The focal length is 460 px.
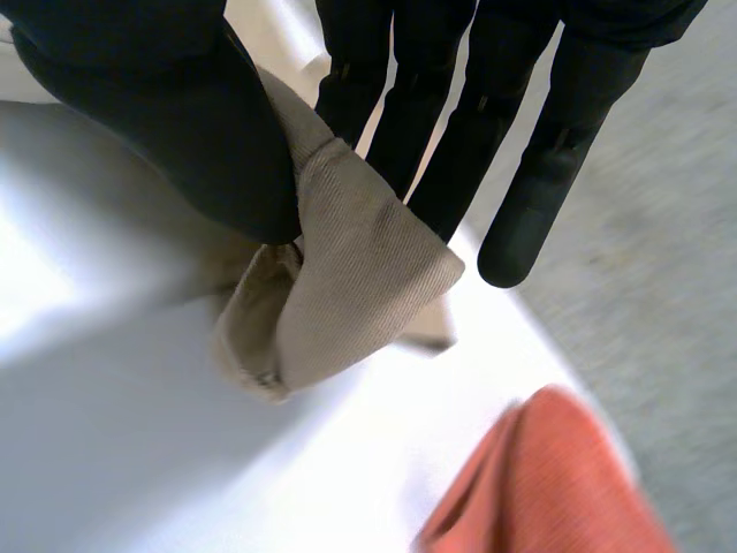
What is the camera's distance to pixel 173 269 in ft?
0.727

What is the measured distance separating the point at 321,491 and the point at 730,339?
518mm

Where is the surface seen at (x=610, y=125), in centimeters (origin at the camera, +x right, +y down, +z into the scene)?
(27.5, -16.5, 50.3)

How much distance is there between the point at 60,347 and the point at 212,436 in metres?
0.067

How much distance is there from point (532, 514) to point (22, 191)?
0.928 ft

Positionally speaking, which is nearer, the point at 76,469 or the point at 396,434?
the point at 76,469

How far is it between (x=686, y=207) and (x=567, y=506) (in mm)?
403

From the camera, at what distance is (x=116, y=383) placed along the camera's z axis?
0.567ft

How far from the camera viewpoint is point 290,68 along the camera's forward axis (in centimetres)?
47.5

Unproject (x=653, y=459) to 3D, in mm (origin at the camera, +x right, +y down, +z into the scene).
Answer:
(365, 236, 568)

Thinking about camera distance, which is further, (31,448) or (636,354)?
(636,354)

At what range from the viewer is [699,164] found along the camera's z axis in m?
0.476

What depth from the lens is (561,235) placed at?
1.820 ft

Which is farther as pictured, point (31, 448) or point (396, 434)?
point (396, 434)

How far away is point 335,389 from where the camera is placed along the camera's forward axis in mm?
254

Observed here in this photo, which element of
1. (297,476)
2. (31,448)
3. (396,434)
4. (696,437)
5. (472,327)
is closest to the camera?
(31,448)

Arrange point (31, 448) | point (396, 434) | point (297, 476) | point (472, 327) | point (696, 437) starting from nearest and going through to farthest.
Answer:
point (31, 448) < point (297, 476) < point (396, 434) < point (472, 327) < point (696, 437)

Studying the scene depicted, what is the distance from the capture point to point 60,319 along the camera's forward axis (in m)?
0.171

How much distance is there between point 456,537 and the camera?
223 mm

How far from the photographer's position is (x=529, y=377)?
465 mm

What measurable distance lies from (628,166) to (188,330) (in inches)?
19.77

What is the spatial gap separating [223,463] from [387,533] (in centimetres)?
9.4

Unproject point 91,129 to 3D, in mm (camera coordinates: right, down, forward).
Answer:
(-142, -75, 234)
